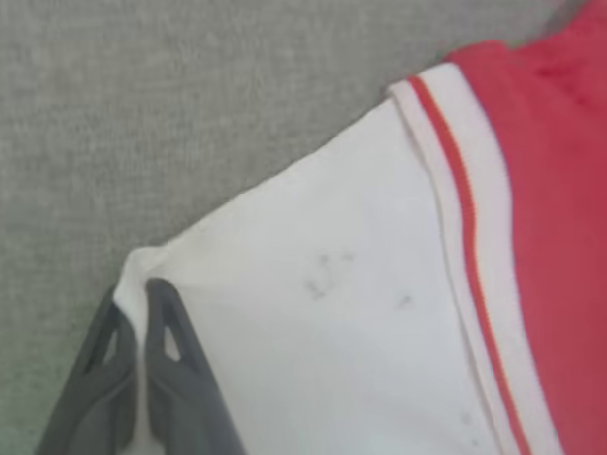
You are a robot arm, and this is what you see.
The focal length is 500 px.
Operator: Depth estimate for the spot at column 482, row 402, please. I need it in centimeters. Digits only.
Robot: 14
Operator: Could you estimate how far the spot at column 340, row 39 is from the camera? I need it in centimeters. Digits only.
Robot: 14
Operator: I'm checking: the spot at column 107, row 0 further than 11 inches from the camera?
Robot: No.
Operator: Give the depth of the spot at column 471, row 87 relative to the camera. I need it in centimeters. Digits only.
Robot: 15
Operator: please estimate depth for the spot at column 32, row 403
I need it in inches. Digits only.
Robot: 4
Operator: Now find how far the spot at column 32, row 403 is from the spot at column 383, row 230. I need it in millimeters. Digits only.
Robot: 95
